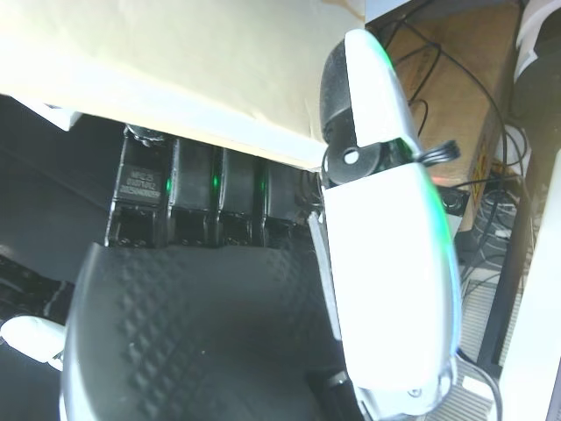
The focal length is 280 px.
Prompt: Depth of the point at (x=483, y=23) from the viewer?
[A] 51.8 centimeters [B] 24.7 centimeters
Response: A

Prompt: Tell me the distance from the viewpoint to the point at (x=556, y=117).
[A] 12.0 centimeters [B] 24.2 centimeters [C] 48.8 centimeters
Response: C

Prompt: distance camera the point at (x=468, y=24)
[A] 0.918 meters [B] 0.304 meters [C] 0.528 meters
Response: C

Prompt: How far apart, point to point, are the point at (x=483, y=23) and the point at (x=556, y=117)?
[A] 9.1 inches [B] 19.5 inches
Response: A

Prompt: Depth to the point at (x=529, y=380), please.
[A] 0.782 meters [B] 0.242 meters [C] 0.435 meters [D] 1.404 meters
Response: C

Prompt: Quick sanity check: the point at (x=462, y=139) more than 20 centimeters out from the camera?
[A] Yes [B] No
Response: A

